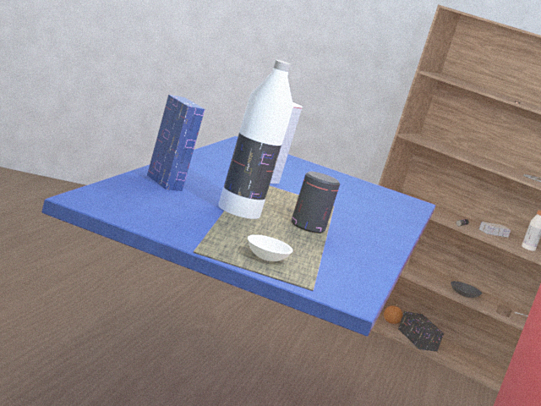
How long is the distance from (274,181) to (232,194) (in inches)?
15.20

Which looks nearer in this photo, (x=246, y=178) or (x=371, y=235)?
(x=246, y=178)

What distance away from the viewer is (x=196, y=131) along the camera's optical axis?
6.157 ft

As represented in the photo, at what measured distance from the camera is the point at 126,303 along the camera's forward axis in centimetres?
302.2

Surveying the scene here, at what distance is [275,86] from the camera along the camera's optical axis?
179.7 centimetres

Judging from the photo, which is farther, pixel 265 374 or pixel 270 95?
pixel 265 374

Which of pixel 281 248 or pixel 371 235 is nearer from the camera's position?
pixel 281 248

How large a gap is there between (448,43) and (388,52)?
891mm

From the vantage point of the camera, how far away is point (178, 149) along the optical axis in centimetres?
186.9

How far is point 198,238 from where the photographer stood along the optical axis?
5.372 ft

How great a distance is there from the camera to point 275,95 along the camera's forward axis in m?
1.794

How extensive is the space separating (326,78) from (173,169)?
8.192ft

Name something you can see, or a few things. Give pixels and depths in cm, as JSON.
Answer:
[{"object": "can", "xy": [315, 202], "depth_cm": 186.7}, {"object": "bowl", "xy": [269, 248], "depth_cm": 166.6}]

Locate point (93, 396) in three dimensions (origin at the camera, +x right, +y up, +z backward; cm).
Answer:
(-45.3, -49.4, -238.3)

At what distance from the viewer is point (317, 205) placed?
6.129ft

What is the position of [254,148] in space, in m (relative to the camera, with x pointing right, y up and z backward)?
(-0.030, 0.106, -1.811)

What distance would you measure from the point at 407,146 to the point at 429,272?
48.0 cm

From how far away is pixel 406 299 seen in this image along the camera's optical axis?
3.624 m
